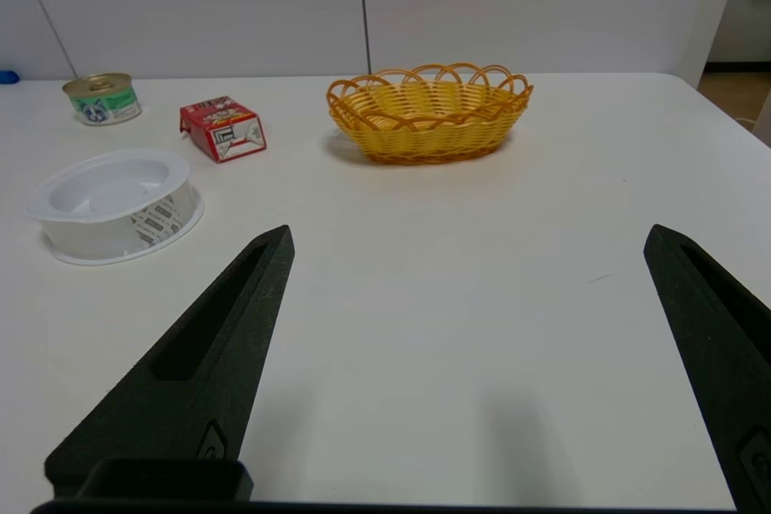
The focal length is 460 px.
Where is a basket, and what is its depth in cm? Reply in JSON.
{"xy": [419, 120], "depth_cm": 38.4}
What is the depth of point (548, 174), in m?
0.394
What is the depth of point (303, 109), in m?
0.516
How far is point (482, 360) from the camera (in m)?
0.245
